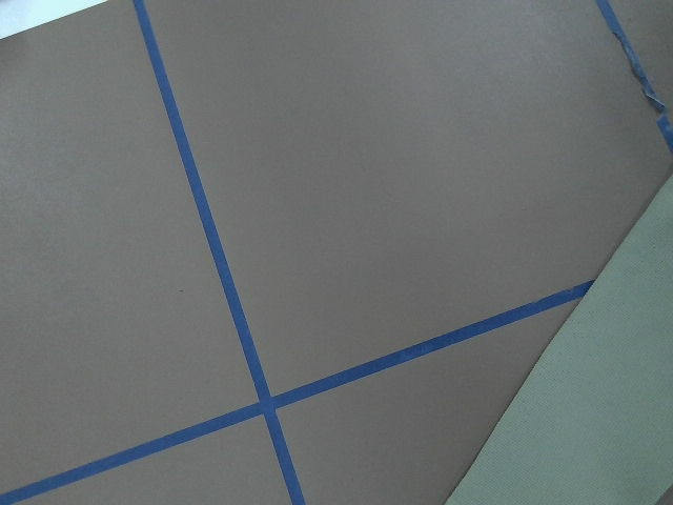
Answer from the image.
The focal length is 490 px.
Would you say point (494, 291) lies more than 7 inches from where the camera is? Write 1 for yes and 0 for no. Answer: 1
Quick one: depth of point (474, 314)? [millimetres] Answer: Close to 404 millimetres.
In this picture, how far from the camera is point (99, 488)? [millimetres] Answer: 393 millimetres or so.
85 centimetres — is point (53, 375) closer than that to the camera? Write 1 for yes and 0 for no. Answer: 1
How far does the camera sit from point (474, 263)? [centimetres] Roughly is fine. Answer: About 41 centimetres.
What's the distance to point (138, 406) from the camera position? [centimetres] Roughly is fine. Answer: Roughly 40 centimetres from the viewpoint.
